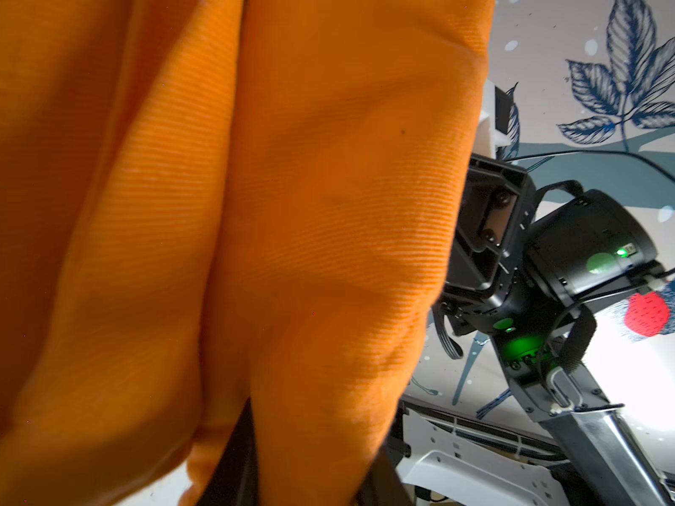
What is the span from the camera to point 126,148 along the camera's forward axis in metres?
0.053

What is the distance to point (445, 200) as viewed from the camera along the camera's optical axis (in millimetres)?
69

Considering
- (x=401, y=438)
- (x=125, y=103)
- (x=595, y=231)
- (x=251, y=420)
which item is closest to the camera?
(x=125, y=103)

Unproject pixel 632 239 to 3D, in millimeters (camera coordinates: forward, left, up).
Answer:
(196, -185, 8)

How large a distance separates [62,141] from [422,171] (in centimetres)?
7.9

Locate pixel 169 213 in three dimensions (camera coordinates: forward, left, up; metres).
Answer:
(0.061, 0.038, 0.008)

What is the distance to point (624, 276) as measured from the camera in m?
0.199

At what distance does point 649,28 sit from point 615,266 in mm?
462

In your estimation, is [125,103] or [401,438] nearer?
[125,103]

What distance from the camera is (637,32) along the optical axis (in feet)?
1.429

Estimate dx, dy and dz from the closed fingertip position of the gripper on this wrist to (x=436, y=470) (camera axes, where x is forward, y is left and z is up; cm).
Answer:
(20.6, -10.7, -15.8)

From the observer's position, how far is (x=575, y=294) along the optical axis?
208 millimetres

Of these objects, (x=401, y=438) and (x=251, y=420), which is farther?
(x=401, y=438)

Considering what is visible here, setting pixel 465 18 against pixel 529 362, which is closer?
pixel 465 18

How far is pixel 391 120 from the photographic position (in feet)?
0.224

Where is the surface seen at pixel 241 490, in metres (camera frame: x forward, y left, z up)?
(0.060, 0.021, -0.047)

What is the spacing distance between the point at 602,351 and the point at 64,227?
0.751 m

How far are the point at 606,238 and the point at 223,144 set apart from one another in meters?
0.242

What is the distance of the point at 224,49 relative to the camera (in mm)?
63

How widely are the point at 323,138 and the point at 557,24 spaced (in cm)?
58.0

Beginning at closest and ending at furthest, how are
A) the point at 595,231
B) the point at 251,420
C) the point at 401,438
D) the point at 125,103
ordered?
the point at 125,103
the point at 251,420
the point at 595,231
the point at 401,438

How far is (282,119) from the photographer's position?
72mm

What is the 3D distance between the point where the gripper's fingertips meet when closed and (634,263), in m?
0.222

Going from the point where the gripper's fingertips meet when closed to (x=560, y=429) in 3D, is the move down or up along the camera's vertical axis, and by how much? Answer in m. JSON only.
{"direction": "down", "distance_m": 0.081}

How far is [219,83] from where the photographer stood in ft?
0.208

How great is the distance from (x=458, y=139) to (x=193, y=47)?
6.3 centimetres

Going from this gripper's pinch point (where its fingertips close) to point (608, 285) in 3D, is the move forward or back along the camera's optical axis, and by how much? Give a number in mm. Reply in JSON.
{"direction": "forward", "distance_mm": 106}
